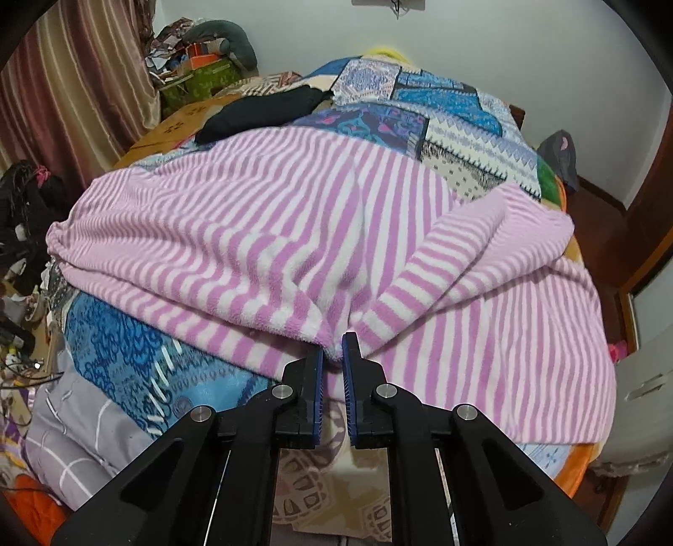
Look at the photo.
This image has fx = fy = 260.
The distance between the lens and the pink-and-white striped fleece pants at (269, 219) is 17 centimeters.
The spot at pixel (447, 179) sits 31 centimeters from the camera.
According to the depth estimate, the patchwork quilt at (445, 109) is 38 centimeters from the camera.
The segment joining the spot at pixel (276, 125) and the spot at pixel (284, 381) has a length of 45 centimeters.
